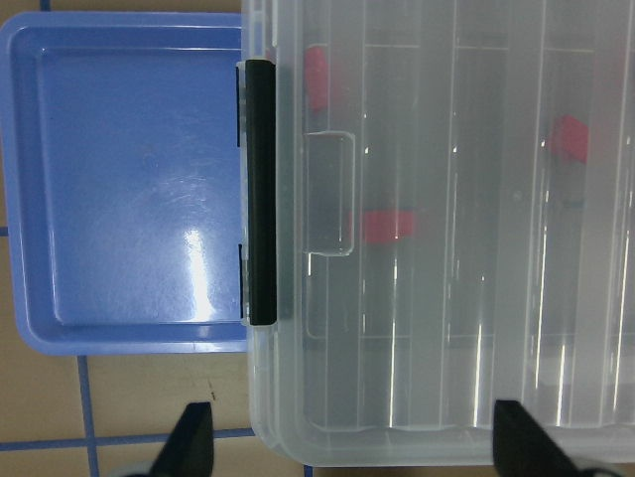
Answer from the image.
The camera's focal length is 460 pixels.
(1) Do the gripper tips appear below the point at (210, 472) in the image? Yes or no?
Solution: No
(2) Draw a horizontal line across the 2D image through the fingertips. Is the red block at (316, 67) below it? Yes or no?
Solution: No
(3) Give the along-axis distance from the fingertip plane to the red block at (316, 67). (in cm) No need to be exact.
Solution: About 17 centimeters
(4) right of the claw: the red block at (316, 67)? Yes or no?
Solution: No
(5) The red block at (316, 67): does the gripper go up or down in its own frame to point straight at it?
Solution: Up
